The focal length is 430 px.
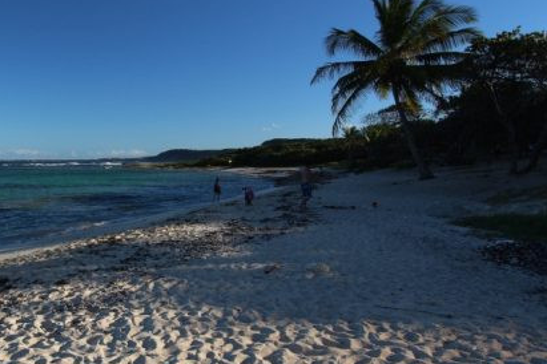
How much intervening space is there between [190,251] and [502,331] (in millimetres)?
7645

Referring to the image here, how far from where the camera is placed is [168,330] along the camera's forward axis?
6012mm

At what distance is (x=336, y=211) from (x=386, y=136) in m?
34.8

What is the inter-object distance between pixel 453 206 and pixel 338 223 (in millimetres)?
6155

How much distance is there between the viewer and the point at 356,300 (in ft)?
24.5

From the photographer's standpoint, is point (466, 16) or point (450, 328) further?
point (466, 16)

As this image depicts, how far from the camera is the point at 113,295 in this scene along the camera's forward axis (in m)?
7.66

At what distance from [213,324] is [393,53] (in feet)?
73.5

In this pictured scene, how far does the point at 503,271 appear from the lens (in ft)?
31.1

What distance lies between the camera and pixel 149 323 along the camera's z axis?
20.6 feet

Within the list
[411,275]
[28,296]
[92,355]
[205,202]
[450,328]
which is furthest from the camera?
[205,202]

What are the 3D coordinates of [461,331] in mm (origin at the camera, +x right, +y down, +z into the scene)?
(2438, 2051, 6225)

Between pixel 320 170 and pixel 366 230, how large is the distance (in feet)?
139

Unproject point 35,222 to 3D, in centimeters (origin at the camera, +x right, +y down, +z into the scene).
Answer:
(-1215, 202, 2017)

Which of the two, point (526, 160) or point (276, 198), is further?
point (526, 160)

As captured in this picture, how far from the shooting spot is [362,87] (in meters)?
26.7

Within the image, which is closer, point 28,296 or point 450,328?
point 450,328

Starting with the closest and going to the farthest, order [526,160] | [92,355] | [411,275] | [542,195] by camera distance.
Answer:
1. [92,355]
2. [411,275]
3. [542,195]
4. [526,160]

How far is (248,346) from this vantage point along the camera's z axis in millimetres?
5530

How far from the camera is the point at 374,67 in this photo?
2580 cm

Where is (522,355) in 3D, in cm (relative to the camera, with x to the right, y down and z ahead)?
(281, 206, 551)

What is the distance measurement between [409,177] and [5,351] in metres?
31.8

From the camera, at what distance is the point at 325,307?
280 inches
